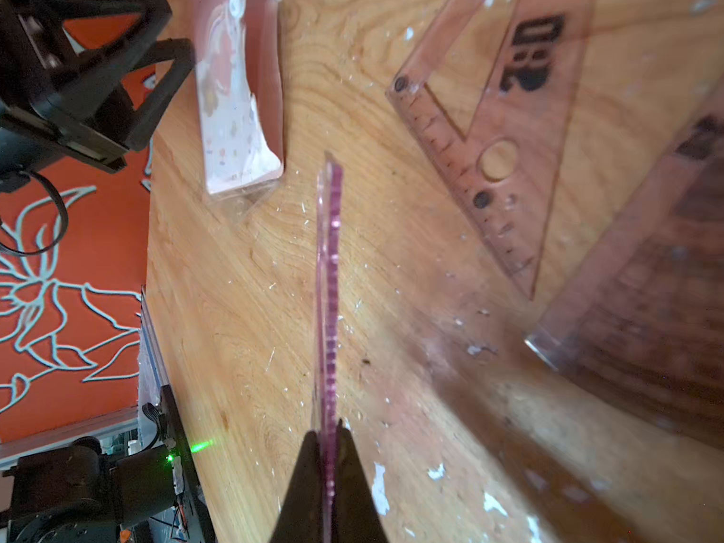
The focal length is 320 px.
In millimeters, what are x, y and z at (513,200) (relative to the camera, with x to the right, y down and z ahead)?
(40, -18, 90)

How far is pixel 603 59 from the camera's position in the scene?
7.5 centimetres

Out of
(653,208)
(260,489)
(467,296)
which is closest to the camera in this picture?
(653,208)

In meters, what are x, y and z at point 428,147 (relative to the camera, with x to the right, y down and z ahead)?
(0.021, -0.038, 0.107)

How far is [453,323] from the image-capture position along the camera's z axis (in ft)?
0.341

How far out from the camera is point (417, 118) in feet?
0.357

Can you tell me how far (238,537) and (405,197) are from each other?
279 mm

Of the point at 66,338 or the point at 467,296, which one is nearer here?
the point at 467,296

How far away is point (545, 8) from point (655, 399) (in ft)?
0.282

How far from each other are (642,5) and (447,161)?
4.8 cm

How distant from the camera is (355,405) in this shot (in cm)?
13.9

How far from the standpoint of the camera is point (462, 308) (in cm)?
10.1

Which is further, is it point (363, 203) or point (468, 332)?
point (363, 203)

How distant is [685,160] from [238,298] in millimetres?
222

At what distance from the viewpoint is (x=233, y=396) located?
0.241 metres

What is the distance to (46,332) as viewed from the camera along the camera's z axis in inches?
18.58

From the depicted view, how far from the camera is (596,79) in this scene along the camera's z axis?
7.6 centimetres

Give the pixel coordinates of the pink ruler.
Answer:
[329,283]
